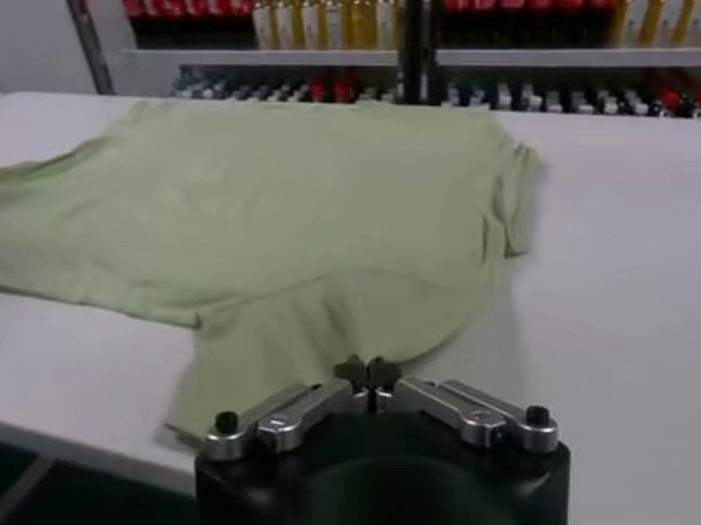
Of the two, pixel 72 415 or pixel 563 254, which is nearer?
pixel 72 415

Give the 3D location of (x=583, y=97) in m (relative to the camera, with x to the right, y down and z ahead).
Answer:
(0.685, -0.484, 1.361)

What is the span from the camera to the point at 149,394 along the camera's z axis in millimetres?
296

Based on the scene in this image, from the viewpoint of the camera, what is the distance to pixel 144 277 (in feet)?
1.271

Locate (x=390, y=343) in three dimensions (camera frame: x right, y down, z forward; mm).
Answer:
(26, 52, 302)

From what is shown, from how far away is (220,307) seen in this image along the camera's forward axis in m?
0.346

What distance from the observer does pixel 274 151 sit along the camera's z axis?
0.579 meters

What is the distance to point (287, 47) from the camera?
1390 mm

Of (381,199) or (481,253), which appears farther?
(381,199)

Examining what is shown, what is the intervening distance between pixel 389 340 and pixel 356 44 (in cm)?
124.9

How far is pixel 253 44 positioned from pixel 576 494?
1.473m

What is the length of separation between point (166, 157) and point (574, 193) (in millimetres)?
473

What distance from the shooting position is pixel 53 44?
2.208 m

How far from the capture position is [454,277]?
369 millimetres

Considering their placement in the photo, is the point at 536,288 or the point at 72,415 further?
the point at 536,288

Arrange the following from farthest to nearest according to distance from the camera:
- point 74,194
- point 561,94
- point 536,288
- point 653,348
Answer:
1. point 561,94
2. point 74,194
3. point 536,288
4. point 653,348

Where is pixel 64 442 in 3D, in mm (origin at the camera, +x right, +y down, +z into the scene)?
(-167, 106, 273)

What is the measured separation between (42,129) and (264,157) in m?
0.379

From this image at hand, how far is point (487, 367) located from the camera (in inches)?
11.82

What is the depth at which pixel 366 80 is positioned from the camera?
1.553m

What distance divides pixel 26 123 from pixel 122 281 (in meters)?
0.502

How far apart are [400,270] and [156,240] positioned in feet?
0.751

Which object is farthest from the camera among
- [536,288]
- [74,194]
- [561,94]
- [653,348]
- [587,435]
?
[561,94]
